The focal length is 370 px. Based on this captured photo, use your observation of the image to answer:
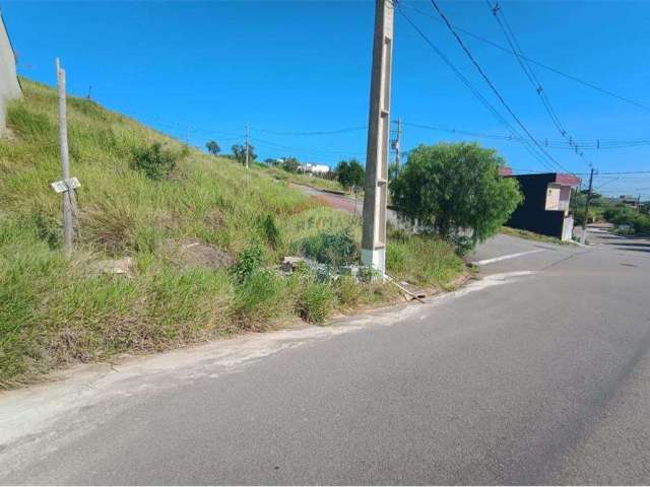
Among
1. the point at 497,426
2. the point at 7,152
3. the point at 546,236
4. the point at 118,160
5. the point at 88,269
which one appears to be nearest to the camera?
the point at 497,426

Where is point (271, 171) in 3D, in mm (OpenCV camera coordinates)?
(-6354, -8532, 44531)

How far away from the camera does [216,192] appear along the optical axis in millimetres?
9375

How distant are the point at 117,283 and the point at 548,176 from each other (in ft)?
133

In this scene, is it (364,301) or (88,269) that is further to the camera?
(364,301)

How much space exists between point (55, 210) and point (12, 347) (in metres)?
4.06

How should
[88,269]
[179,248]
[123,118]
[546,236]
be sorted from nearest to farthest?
1. [88,269]
2. [179,248]
3. [123,118]
4. [546,236]

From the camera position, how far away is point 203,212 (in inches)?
324

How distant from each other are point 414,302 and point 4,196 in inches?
303

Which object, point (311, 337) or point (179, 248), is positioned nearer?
point (311, 337)

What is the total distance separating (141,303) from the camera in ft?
13.4

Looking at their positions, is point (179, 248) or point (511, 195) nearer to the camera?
point (179, 248)

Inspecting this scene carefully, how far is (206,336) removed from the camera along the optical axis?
4.46m

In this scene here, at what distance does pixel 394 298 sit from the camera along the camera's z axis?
7.49 metres

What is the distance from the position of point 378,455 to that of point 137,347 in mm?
2760

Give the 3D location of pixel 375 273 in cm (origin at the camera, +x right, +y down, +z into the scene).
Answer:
(104, 62, 771)

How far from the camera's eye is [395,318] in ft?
20.4

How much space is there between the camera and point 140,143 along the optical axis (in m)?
10.6

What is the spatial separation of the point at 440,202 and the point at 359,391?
9803 mm

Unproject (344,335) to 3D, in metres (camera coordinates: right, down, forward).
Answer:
(0.27, 1.26, 5.11)

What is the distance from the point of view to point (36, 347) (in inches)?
131

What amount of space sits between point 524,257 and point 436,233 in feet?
28.4

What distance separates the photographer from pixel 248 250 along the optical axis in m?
6.59
